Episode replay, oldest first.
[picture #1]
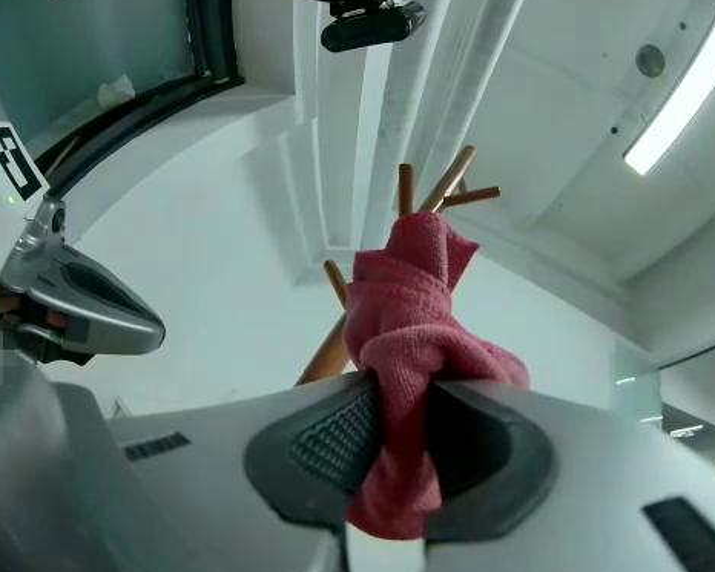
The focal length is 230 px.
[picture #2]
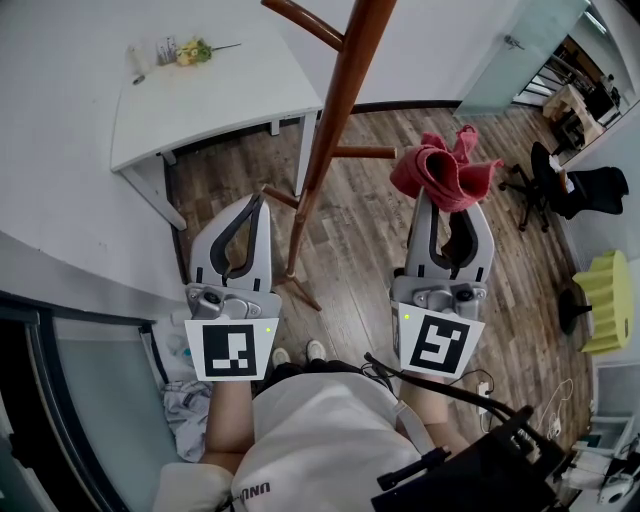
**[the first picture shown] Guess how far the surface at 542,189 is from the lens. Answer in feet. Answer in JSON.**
{"answer_ft": 5.1}

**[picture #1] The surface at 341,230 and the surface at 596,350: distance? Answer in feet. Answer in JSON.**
{"answer_ft": 7.1}

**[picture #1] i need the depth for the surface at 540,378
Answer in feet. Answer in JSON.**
{"answer_ft": 3.8}

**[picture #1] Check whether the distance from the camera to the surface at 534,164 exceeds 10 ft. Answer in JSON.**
{"answer": false}

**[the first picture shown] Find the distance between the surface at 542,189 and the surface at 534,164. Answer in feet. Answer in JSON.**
{"answer_ft": 0.9}

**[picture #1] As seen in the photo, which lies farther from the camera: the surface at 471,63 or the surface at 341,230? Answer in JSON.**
{"answer": "surface at 341,230"}

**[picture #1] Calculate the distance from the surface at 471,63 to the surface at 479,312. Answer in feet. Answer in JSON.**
{"answer_ft": 4.4}

